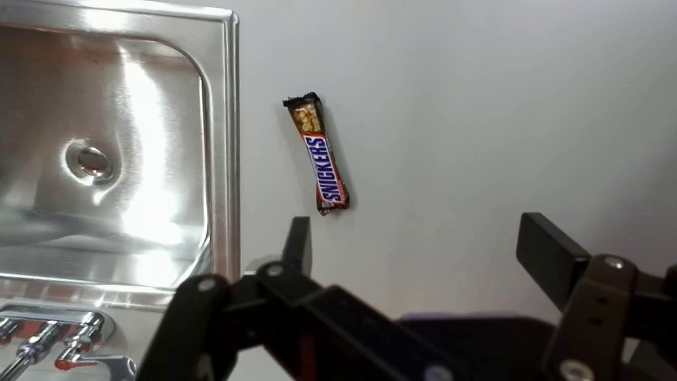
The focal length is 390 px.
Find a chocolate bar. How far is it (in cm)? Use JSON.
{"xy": [304, 106], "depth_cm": 37.4}
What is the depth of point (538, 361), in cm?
8.2
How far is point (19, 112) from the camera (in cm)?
51.0
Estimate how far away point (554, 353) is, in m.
0.073
